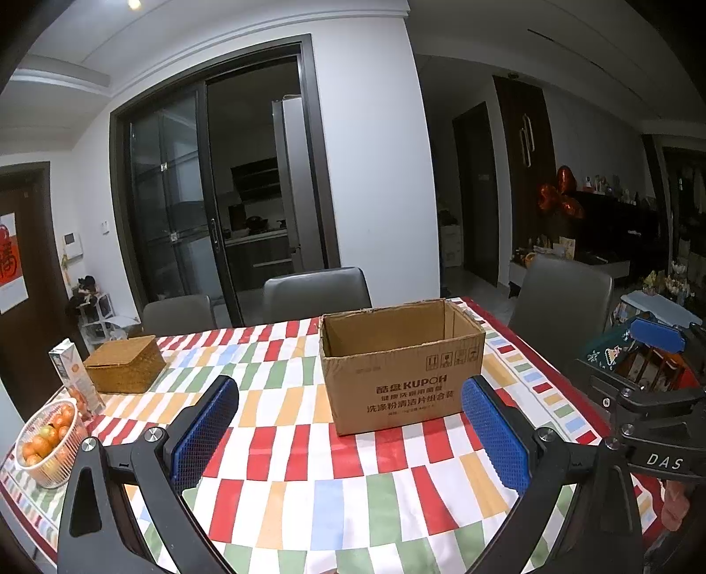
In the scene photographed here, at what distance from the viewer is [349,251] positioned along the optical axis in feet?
5.043

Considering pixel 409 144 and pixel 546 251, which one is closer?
pixel 409 144

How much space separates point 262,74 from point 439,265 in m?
2.648

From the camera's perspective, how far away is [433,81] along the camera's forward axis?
2.355 meters

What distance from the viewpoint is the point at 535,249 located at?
2083 mm

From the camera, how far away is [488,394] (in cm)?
9.3

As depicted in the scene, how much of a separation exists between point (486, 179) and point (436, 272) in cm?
182.9

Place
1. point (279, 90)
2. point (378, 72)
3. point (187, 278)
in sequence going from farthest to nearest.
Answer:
point (279, 90) > point (187, 278) > point (378, 72)

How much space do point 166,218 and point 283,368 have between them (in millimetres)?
1606

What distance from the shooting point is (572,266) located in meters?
0.663

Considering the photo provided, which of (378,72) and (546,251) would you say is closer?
(378,72)

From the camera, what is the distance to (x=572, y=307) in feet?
2.138

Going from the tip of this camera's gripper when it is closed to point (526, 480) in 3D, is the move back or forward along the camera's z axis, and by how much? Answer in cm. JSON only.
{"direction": "back", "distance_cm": 7.6}

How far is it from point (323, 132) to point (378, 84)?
0.448 m

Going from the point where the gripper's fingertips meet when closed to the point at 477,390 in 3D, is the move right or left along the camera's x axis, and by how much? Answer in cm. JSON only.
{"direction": "right", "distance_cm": 5.3}

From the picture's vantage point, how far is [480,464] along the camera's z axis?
295 millimetres

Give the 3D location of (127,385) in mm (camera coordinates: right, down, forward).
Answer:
(-576, 220, 502)

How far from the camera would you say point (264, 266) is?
348.5cm

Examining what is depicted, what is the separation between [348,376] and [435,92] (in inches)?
145.19

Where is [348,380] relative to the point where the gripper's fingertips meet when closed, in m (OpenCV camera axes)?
(-0.001, 0.071, 0.219)

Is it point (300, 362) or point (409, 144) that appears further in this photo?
point (409, 144)

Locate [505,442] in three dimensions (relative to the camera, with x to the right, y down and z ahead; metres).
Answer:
(0.053, 0.048, 0.072)

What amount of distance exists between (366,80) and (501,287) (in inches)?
96.23

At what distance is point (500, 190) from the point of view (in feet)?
7.604

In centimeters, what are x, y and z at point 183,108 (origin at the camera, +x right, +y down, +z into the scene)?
(-111.9, -129.4, 122.7)

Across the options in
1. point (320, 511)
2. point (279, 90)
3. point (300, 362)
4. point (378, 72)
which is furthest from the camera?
point (279, 90)

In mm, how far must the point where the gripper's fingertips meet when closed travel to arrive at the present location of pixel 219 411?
64
